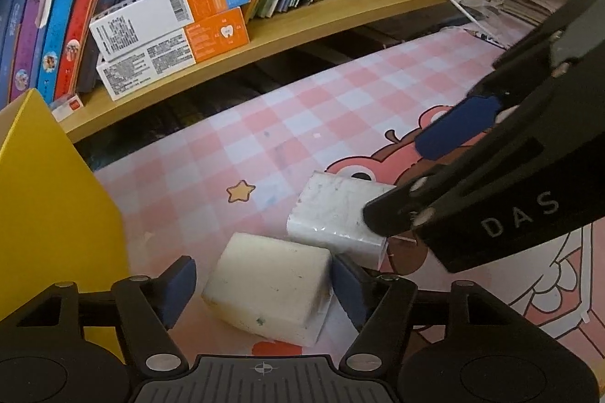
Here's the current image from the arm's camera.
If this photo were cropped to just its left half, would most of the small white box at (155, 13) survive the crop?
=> Yes
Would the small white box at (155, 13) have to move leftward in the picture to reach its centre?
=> No
